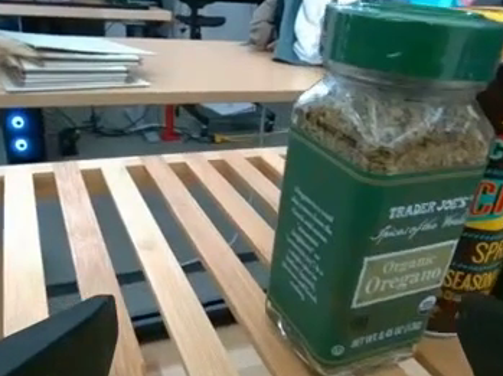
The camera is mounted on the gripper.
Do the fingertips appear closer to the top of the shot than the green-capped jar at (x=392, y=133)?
No

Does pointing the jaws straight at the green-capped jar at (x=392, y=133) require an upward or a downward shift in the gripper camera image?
Up

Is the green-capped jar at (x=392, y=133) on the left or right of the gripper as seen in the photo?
Right

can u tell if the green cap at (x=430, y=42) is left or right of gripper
Right

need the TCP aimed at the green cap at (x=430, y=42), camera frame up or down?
Up

